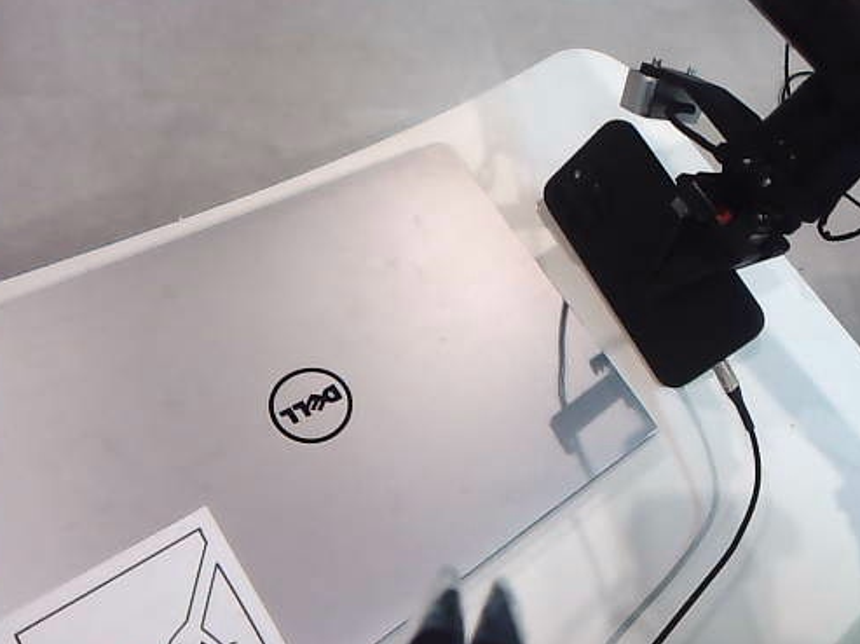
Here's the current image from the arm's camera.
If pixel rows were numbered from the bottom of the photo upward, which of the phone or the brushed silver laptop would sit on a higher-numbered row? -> The phone
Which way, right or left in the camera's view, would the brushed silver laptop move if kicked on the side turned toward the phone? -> Left
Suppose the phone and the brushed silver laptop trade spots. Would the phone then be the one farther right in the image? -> No
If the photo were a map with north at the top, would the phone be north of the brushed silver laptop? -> Yes
